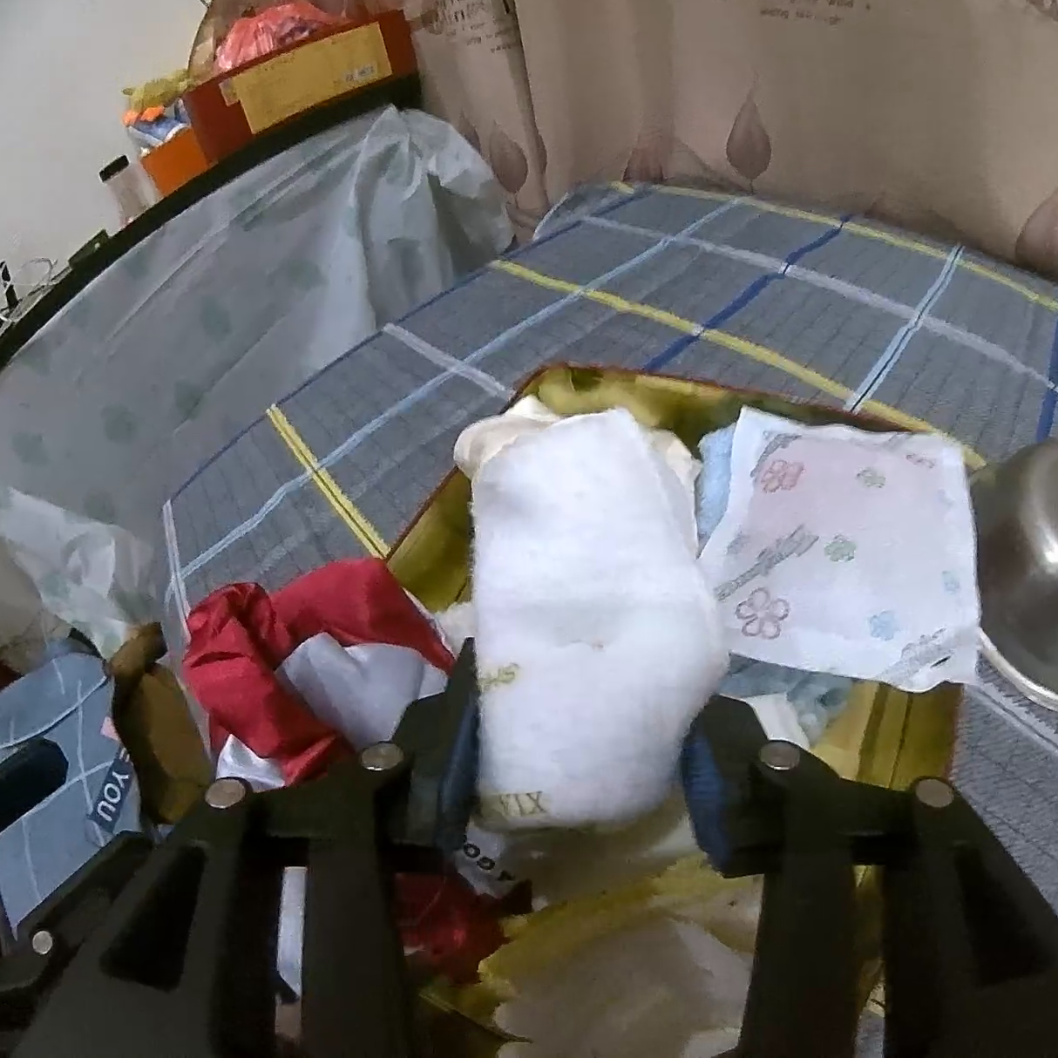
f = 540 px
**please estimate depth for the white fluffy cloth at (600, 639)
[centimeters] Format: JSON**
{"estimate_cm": 9.6}

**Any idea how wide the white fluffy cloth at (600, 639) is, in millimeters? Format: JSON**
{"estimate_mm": 46}

